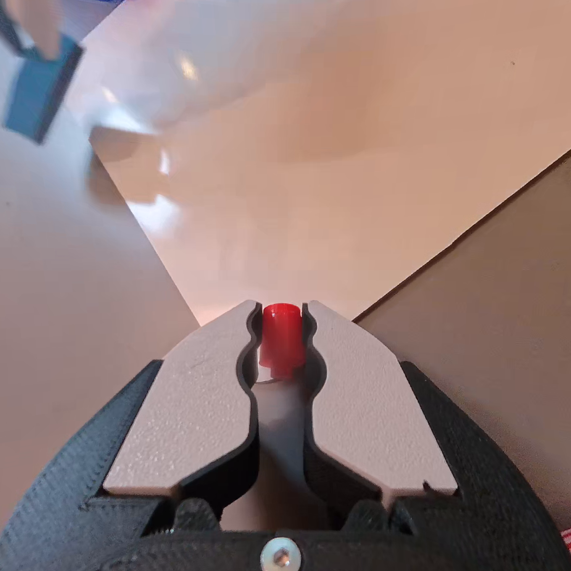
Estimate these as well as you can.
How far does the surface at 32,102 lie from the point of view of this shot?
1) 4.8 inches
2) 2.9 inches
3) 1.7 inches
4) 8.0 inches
4)
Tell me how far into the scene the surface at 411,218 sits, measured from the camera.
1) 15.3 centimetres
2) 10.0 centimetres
1)
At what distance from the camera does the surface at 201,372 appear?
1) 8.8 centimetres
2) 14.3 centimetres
1)
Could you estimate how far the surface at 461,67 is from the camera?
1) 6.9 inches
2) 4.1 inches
1)
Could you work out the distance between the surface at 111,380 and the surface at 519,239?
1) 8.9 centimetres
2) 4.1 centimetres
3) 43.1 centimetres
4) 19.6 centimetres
4)
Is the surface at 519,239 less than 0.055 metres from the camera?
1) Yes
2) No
2)
